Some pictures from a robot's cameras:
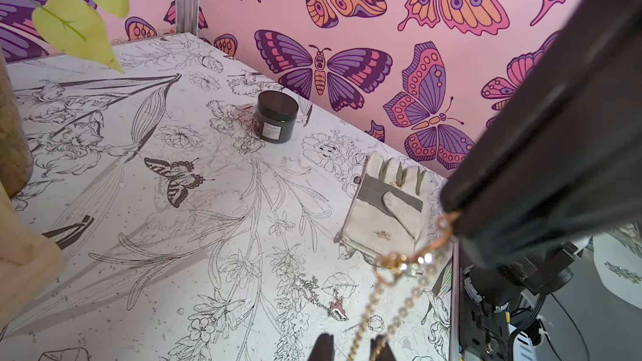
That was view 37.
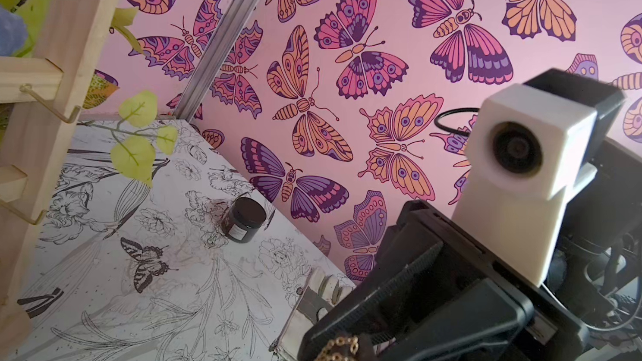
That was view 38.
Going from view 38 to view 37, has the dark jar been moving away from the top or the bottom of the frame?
the bottom
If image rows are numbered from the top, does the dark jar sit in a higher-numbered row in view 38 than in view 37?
yes
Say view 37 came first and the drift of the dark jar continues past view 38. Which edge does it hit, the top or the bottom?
the bottom
